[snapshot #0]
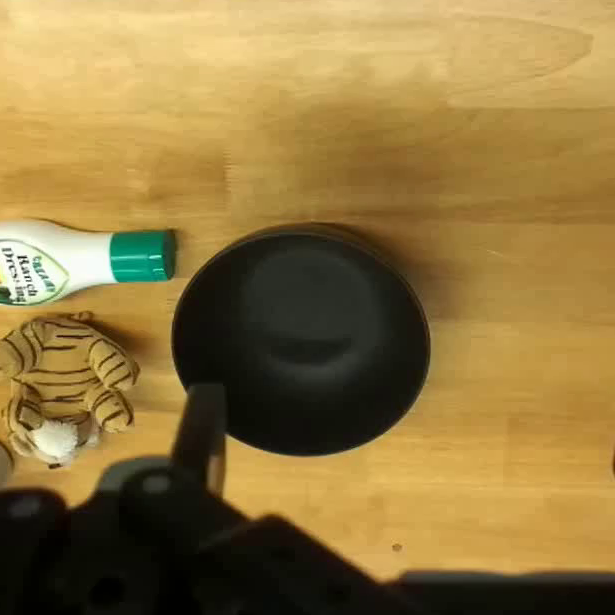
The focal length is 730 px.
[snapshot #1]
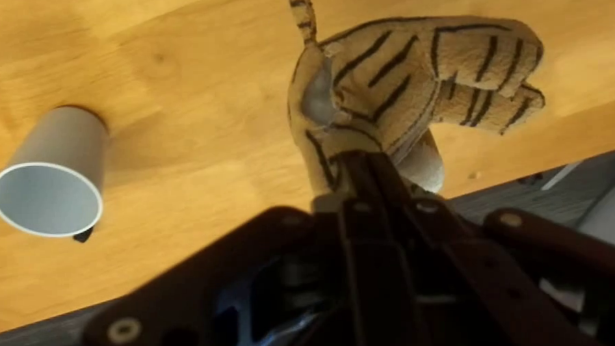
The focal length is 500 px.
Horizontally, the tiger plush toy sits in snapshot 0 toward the left.
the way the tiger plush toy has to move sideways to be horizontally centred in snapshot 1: left.
